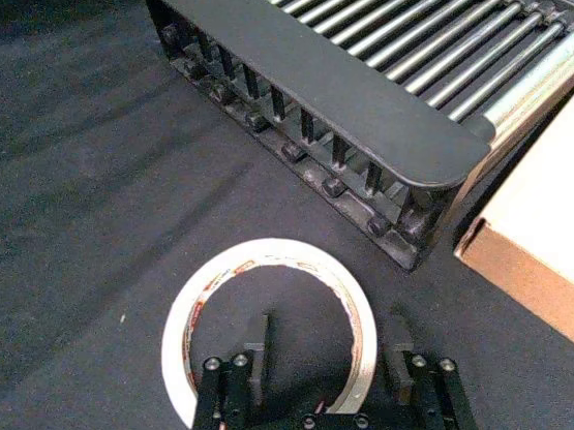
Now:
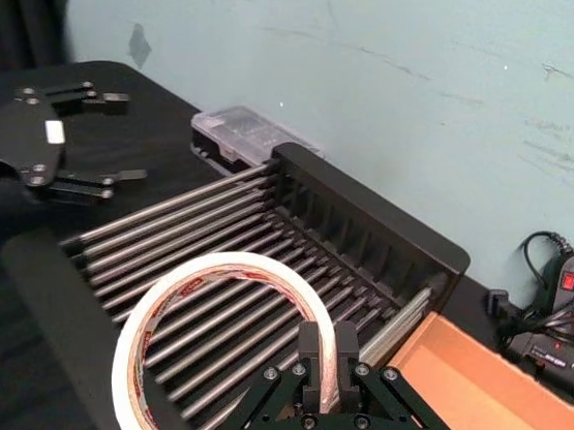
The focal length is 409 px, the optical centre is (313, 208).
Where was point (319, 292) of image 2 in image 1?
[477, 12]
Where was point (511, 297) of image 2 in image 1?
out of view
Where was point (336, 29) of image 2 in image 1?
out of view
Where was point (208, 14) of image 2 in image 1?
out of view
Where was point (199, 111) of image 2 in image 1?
out of view
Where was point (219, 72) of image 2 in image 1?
out of view
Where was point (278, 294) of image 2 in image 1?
[423, 22]
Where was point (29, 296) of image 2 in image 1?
out of view
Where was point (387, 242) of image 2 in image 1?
out of view
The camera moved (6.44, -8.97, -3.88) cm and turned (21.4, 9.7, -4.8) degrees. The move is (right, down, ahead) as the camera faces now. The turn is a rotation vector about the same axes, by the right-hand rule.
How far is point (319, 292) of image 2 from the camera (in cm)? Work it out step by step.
Same point in image 1: (477, 12)
Lens distortion: small
Without the rotation = (477, 12) rotated by (-21.4, -9.7, 4.8) degrees = (397, 192)
Shift in y = 192 - 292 = -100 px
Pixels from centre = 192 - 208 = -16 px
Depth = (focal length · move down - pixels from centre · move ahead) / shift = (409 · (-8.97) - (-16) · (-3.88)) / (-100) = (-3668.73 - 62.08) / (-100) = -3730.81 / (-100) = 37.3 cm
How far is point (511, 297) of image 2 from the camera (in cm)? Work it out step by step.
Same point in image 1: out of view, so can't triangulate
Estimated depth ≈ 41.3 cm
